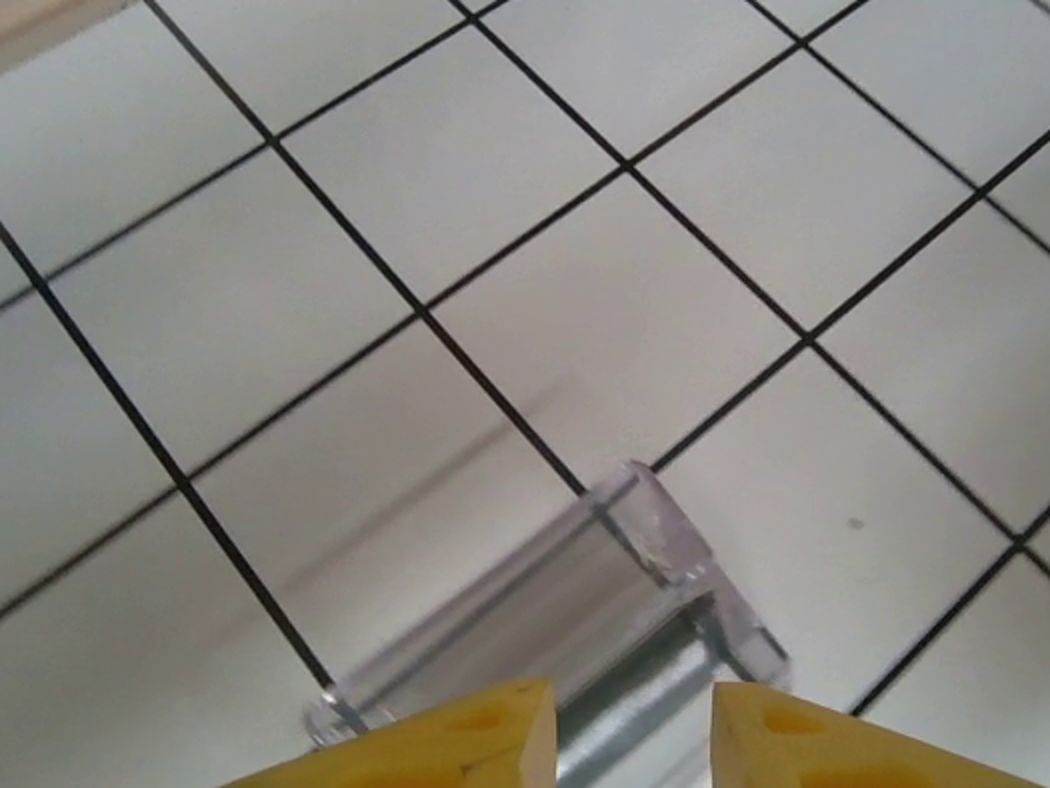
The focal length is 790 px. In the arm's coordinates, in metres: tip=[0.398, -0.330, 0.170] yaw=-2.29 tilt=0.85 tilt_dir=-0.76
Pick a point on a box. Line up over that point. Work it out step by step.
Box: at (567, 609)
Where the gripper would land: (601, 737)
Gap right in the image ~ -0.012 m
Gap up in the image ~ 0.039 m
Image right, in the arm's axes = (cos(yaw), sin(yaw)) = (cos(-2.29), sin(-2.29)) = (-0.659, -0.752)
Image up, in the arm's axes = (-sin(yaw), cos(yaw)) = (0.752, -0.659)
Move = gap right * image right + gap up * image up = -0.012 * (-0.659, -0.752) + 0.039 * (0.752, -0.659) = (0.037, -0.017) m
New position = tip + move = (0.398, -0.330) + (0.037, -0.017) = (0.435, -0.347) m
Distance to move = sqrt(0.037**2 + (-0.017)**2) = 0.041 m
Lined up before the move (within 0.02 m)? 0.041 >= 0.02, so no
